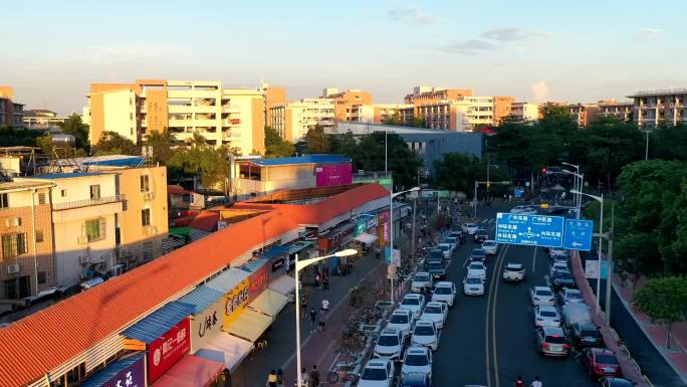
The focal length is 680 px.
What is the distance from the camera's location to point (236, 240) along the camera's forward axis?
3047 centimetres

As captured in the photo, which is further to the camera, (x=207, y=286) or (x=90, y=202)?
(x=90, y=202)

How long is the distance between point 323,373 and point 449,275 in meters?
21.5

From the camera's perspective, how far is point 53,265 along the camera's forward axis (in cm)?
3088

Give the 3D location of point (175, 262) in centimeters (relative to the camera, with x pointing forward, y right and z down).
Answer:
(2450, -608, 251)

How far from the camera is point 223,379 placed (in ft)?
77.3

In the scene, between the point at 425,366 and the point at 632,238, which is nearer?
the point at 425,366

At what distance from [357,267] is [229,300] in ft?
68.8

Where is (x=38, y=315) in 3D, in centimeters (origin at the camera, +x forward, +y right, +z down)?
(1667, -750, 299)

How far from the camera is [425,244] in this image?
5738 centimetres

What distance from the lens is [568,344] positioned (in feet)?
93.4

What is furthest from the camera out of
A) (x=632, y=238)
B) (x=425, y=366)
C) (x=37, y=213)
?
(x=632, y=238)

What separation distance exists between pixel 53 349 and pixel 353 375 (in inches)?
471

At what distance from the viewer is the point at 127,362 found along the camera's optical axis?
18.4 metres

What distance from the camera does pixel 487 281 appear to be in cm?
4391

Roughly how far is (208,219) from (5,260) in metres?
15.1

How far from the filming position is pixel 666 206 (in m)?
34.6

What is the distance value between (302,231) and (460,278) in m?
11.7

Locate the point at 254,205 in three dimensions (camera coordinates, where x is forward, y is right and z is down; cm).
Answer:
(4188, -549, 74)

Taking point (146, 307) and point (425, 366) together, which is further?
point (425, 366)

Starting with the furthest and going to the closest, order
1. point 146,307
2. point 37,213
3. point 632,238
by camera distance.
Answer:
point 632,238
point 37,213
point 146,307

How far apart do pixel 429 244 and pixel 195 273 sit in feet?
116

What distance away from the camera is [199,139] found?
7856 cm
